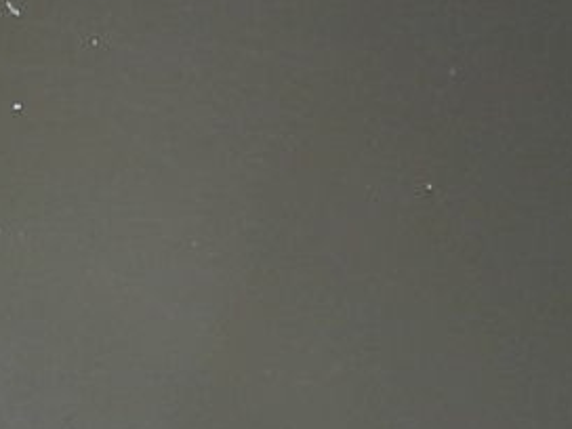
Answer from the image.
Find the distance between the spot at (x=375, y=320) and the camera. 33.8 cm, roughly.
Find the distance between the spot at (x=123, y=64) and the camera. 35.0 cm, roughly.
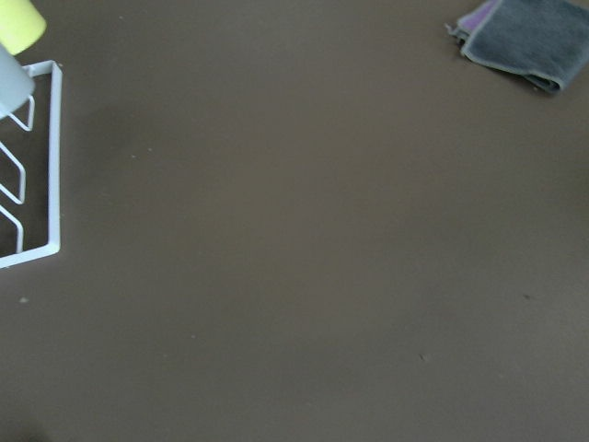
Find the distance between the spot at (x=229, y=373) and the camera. 30.9 cm, roughly.
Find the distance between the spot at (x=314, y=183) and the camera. 38.0 cm, roughly.
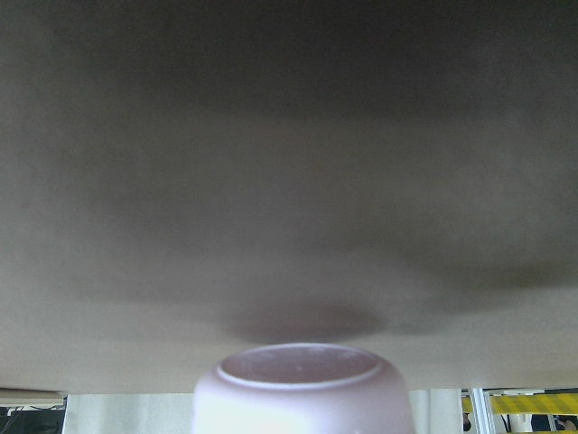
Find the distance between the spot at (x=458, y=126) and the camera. 3.7 cm, roughly.
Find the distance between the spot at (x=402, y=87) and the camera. 3.3 cm, roughly.
